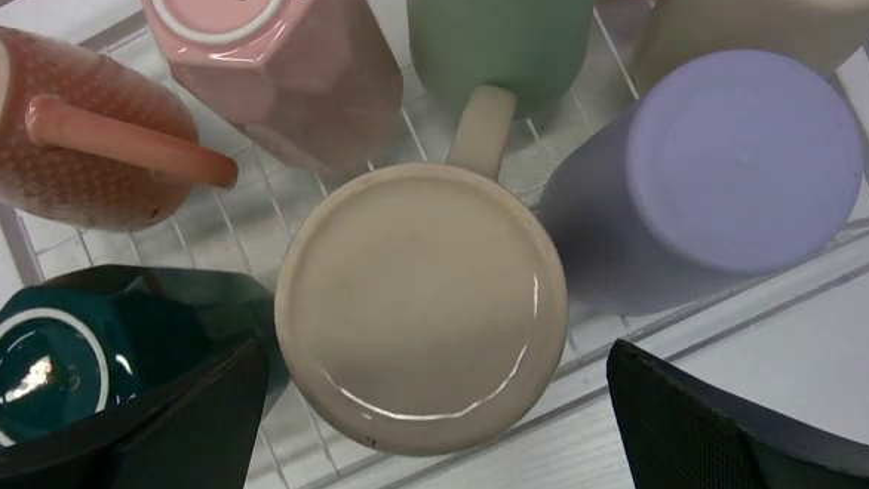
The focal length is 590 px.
If the lavender tumbler is going to bump into the pink mug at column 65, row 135 by moving sideways, it has to move which way in the picture, right or left?
left
In a mirror-image copy of the picture, is the lavender tumbler farther left than the pink mug?
yes
